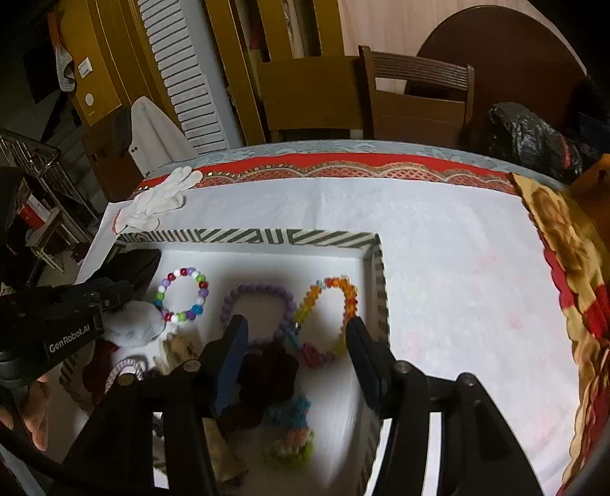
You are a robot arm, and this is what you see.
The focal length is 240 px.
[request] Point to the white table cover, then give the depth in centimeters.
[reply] (458, 275), 19.5 cm
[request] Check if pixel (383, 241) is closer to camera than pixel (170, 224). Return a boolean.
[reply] True
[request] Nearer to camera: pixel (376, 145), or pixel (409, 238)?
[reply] The closer one is pixel (409, 238).
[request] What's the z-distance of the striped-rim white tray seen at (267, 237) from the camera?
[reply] That's 21.9 cm.
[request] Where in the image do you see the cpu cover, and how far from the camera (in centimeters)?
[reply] No cpu cover in view, so I can't say.
